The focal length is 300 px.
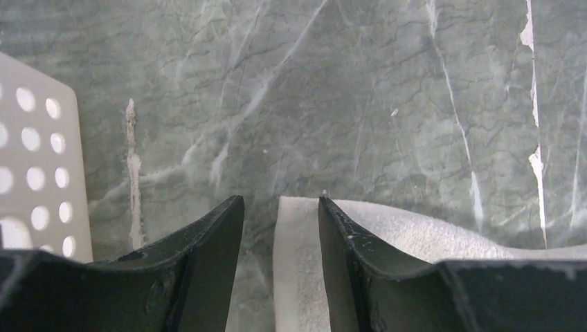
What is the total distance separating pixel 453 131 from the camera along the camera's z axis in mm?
165

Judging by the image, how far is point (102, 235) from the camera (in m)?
0.148

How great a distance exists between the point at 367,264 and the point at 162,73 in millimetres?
137

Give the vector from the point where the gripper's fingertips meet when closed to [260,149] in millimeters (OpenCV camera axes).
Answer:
(-11, -27, 6)

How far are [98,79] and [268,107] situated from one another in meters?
0.086

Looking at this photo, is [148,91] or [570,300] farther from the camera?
[148,91]

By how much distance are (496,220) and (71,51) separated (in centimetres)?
24.3

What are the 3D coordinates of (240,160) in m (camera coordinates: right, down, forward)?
(-0.027, -0.004, 0.155)

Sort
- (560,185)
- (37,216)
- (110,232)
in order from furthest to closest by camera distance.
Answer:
(560,185) > (110,232) > (37,216)

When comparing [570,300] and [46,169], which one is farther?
[46,169]

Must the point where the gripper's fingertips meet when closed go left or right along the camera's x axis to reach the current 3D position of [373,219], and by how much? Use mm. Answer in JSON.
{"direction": "right", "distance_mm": 49}

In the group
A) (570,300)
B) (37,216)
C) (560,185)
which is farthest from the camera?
(560,185)

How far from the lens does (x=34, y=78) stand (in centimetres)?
11.6

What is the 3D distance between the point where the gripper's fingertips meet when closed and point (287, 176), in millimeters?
16

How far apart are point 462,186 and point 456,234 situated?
0.027 meters

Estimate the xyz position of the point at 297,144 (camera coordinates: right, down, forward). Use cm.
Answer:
(0.2, -1.2, 15.7)

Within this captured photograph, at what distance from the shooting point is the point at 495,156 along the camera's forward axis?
16.7cm

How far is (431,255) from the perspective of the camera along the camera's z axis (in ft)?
0.517

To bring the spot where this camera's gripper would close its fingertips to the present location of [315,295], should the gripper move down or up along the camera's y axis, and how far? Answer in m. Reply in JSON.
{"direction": "down", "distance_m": 0.050}

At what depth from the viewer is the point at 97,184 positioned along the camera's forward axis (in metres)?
0.148

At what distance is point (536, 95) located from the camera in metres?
0.170

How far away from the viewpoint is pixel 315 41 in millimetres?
158

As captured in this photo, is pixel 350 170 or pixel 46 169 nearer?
pixel 46 169

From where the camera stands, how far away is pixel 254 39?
15.6 cm

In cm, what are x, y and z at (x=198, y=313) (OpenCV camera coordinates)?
(-2.6, 4.0, 8.1)

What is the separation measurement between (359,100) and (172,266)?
12.7cm

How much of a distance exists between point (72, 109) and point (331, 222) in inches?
5.15
